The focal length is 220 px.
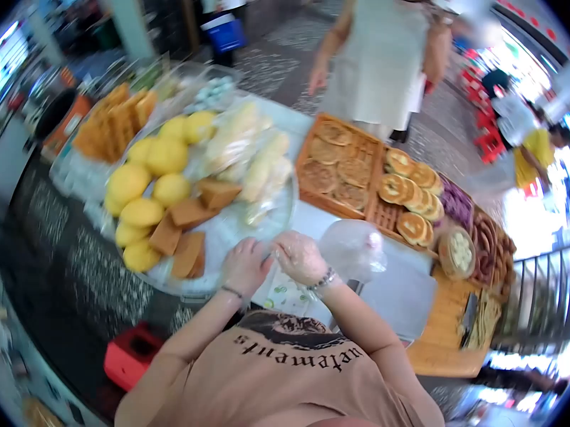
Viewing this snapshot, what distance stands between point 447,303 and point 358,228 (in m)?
0.696

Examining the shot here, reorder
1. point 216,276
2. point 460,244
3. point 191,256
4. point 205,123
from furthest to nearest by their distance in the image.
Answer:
point 460,244 > point 205,123 > point 216,276 > point 191,256

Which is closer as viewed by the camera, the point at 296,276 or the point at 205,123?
the point at 296,276

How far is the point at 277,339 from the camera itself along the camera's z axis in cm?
28.5

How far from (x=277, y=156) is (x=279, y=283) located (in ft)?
1.309

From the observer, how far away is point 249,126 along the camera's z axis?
0.482m

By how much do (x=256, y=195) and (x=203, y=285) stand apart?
0.821 ft

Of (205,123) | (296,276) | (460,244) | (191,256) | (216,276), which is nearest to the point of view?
(296,276)

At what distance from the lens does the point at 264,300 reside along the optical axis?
66.2 cm

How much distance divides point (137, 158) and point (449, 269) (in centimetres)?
113.2

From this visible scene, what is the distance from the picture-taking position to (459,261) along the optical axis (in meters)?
0.669

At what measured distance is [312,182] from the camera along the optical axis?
0.753 m

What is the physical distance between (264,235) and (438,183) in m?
0.783

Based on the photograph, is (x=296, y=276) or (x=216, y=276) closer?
(x=296, y=276)

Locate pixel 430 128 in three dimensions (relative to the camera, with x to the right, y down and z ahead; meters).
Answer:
(1.773, -1.035, 2.091)

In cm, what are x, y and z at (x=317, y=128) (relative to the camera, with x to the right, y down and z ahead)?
(13.4, -34.5, 83.6)

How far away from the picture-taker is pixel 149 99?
0.504 m

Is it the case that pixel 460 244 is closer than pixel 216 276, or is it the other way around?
pixel 216 276

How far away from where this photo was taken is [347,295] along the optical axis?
0.375 meters

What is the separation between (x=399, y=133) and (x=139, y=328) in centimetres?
203.0

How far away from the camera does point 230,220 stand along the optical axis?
53.3 centimetres

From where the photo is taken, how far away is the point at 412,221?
729 millimetres

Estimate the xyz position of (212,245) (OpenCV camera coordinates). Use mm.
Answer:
(-175, 77, 507)
